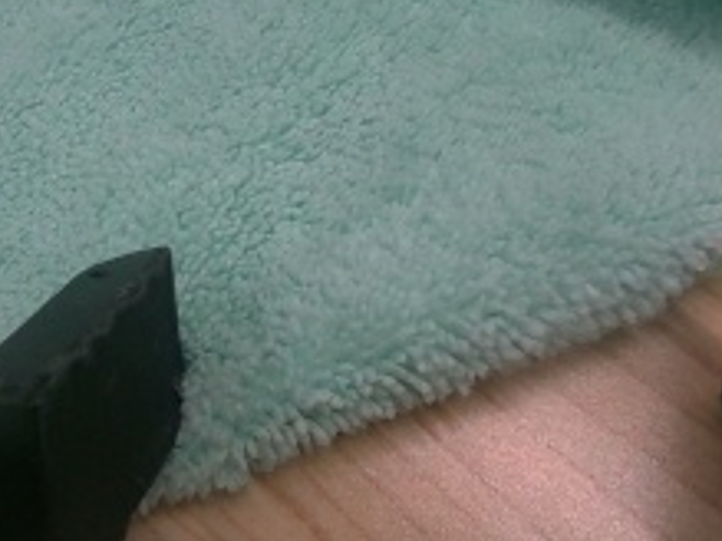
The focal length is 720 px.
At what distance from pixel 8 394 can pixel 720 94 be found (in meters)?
0.104

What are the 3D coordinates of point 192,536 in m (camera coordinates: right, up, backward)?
(-0.022, -0.036, -0.098)

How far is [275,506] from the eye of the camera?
99 mm

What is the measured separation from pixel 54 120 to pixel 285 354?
5.6 centimetres

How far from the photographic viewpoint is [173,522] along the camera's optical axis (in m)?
0.099

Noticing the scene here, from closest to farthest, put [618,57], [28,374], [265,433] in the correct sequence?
[28,374] < [265,433] < [618,57]

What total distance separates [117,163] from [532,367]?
0.222 feet

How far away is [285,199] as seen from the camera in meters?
0.103

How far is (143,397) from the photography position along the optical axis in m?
0.081

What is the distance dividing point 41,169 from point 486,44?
7.3 centimetres

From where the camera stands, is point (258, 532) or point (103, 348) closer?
point (103, 348)

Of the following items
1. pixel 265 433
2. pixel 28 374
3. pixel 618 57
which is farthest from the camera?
pixel 618 57

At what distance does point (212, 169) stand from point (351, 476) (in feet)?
0.159

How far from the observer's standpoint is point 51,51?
0.405 ft

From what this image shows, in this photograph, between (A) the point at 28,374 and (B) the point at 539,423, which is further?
(B) the point at 539,423

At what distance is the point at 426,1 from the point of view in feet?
0.404

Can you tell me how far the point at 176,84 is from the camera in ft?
0.383

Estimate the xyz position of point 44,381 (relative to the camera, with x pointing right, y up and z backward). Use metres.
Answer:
(-0.027, -0.009, -0.063)

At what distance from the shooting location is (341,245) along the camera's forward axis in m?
0.099

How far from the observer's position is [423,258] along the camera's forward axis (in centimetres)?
9.7

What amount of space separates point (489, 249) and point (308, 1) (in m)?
0.059

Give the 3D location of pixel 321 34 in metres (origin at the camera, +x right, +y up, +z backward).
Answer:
(-0.007, 0.040, -0.120)
